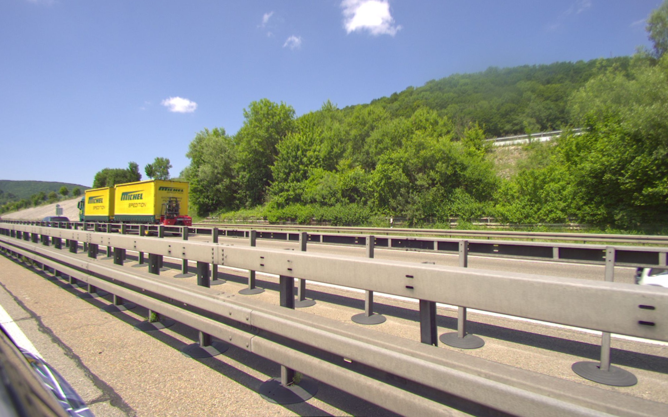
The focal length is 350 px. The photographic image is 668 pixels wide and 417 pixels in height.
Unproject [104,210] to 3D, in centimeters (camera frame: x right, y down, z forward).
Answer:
(-2028, 29, 3143)

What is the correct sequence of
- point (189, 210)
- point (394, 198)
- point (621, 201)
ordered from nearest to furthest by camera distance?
point (621, 201)
point (189, 210)
point (394, 198)

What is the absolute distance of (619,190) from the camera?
55.9 feet

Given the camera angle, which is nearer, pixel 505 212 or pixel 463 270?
pixel 463 270

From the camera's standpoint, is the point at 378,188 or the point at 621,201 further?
the point at 378,188

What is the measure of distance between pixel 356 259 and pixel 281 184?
22.6m

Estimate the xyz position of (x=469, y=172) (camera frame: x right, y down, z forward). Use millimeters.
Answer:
(9036, -2138, 22244)

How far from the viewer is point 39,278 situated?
26.7 feet

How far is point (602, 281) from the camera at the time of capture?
7.67m

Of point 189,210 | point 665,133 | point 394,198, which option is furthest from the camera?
point 394,198

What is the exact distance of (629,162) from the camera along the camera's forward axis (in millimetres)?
16485

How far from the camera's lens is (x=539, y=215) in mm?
19808

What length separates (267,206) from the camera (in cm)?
3720

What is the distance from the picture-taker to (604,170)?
1719cm

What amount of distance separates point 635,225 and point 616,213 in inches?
37.0

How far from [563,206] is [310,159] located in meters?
21.1

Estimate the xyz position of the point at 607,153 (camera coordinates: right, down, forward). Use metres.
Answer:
(13.83, -2.58, 17.20)

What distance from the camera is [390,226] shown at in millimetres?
25246

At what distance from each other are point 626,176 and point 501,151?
1649 centimetres

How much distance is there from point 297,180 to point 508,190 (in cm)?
1824

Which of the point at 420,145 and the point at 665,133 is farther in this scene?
the point at 420,145

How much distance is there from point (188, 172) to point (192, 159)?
3887 millimetres

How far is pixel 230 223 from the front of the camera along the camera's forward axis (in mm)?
37940
